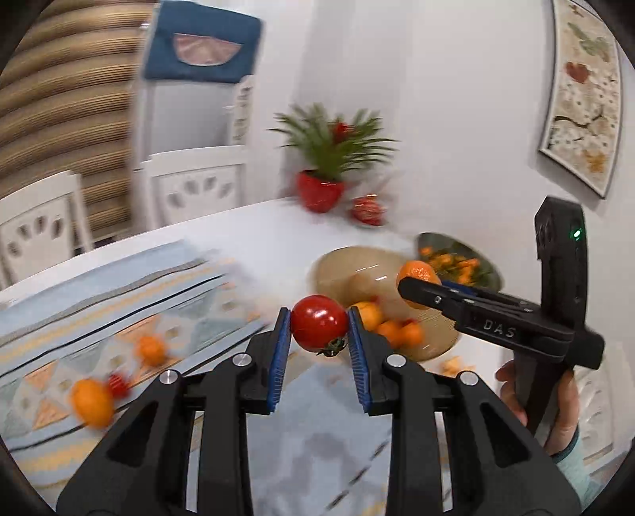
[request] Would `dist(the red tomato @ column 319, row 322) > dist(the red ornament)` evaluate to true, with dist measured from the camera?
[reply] No.
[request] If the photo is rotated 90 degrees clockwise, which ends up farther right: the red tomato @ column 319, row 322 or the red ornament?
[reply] The red ornament.
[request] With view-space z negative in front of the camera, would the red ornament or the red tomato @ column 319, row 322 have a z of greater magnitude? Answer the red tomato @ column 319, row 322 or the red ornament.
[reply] The red ornament.
